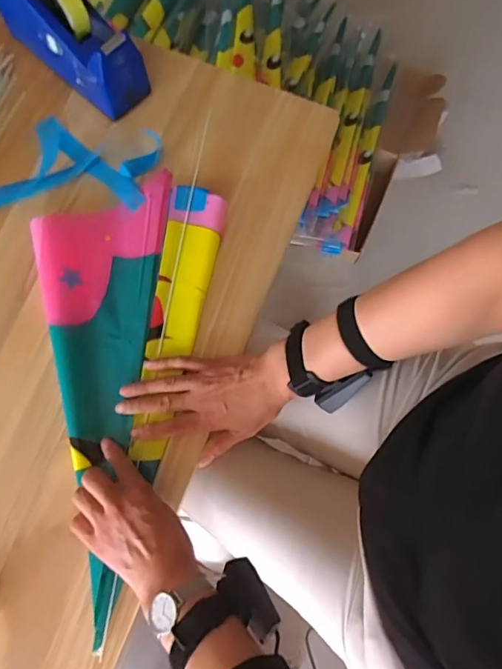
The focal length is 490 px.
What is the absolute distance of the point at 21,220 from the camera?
1.927 feet

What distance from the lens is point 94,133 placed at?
66.1 cm

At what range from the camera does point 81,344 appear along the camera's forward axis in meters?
0.55

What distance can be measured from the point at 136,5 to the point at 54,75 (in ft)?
1.93

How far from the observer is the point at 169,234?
1.960 ft

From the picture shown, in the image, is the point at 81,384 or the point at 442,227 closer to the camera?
the point at 81,384

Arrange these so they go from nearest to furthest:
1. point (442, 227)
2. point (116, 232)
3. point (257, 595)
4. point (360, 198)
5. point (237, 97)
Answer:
point (257, 595), point (116, 232), point (237, 97), point (360, 198), point (442, 227)

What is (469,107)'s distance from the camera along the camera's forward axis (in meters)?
1.20

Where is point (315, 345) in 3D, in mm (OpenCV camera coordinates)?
(62, 11, 470)

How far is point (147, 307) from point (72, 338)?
0.303ft

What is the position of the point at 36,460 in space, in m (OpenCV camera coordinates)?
(-0.241, 0.142, 0.541)

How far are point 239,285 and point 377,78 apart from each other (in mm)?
907

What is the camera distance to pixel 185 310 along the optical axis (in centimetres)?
57.6

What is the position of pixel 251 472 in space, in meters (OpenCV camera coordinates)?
(0.000, 0.158, 0.550)

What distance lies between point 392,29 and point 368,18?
8.6 centimetres

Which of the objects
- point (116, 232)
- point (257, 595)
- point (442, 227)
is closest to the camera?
point (257, 595)

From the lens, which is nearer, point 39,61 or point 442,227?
point 39,61

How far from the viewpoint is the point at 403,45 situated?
4.299ft

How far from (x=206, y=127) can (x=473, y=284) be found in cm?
41.6

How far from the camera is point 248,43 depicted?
3.543 ft

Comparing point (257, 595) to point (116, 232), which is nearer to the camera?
point (257, 595)

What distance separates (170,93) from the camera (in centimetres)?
65.2

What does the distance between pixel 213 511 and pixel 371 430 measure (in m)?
0.20
